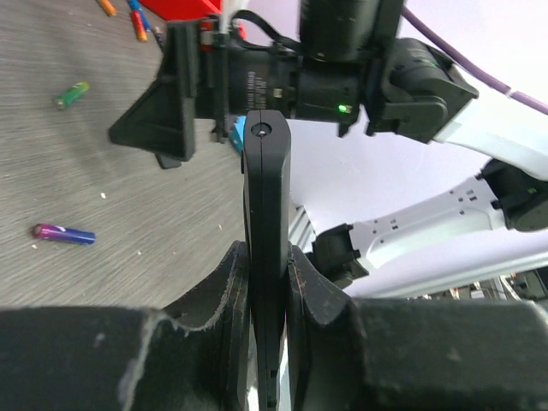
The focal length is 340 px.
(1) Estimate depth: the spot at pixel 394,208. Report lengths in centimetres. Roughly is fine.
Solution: 80 centimetres.
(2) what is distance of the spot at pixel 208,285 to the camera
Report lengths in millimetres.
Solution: 92 millimetres.
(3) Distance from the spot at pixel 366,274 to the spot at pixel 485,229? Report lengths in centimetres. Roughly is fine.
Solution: 17 centimetres.
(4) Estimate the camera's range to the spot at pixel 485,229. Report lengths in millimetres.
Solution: 437 millimetres.
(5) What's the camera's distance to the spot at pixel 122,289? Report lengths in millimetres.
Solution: 284 millimetres.
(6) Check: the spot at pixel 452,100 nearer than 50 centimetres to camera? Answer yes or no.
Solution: Yes.
